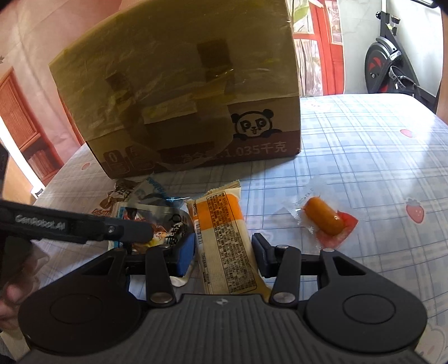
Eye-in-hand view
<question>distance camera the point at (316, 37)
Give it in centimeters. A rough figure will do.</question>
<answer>45 centimeters.</answer>
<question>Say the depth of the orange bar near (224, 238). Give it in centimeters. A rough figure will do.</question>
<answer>13 centimeters.</answer>
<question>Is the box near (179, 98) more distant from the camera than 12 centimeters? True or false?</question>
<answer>True.</answer>
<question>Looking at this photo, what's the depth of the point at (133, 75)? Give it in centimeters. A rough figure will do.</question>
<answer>19 centimeters.</answer>
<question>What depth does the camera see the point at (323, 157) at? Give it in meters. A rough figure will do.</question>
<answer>0.23 meters.</answer>
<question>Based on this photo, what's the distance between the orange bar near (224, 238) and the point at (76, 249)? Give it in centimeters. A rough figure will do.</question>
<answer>22 centimeters.</answer>
